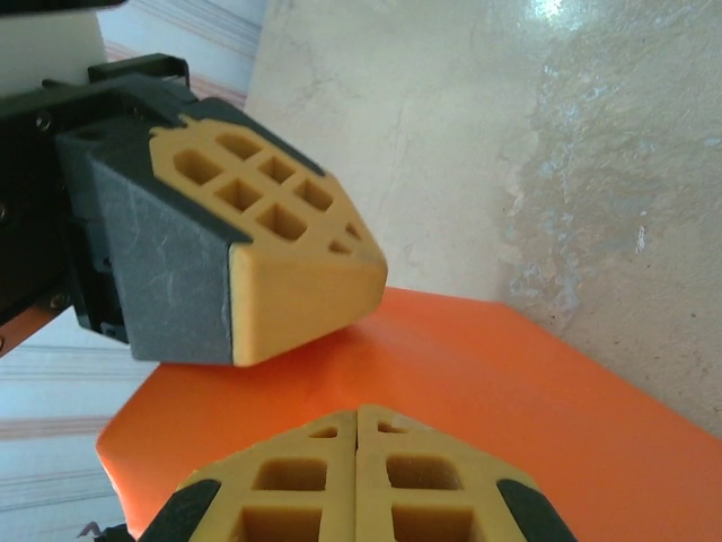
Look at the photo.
Need depth of the surface at (104, 182) from the camera.
Options: 1.8in | 3.5in | 0.9in
3.5in

How far does the surface at (449, 124) lie from the point of view of this shot?
Options: 41.9in | 27.7in | 12.1in | 18.3in
12.1in

Checking: how far is the surface at (55, 461) from the surface at (486, 317)?
Options: 54.6in | 28.3in
28.3in

does the surface at (486, 317) sit closer to the lens than the surface at (373, 416) does
Options: No | Yes
No

Does the surface at (157, 330) or the surface at (55, 461) sit farther from the camera?
Options: the surface at (157, 330) | the surface at (55, 461)
the surface at (55, 461)

distance from camera to the surface at (190, 369)?
Options: 4.8in | 8.1in
4.8in

Based on this photo, what's the distance between the surface at (449, 124) and the surface at (104, 182)?
Options: 21.1in | 10.2in
10.2in

